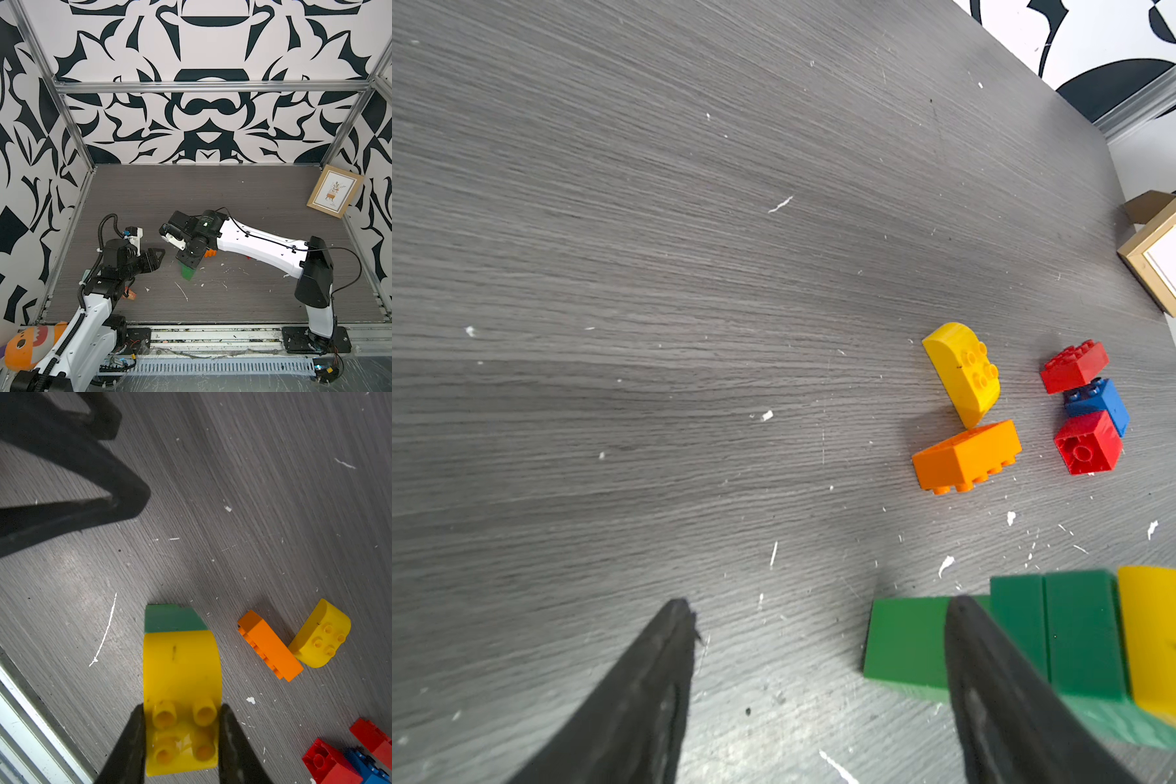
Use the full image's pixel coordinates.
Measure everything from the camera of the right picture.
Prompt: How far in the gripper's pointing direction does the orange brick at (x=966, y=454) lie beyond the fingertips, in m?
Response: 0.13 metres

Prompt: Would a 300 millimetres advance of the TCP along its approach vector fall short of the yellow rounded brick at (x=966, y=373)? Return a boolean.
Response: false

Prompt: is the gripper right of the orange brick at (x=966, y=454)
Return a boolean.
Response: false

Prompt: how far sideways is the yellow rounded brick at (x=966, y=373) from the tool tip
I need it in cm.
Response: 10 centimetres right

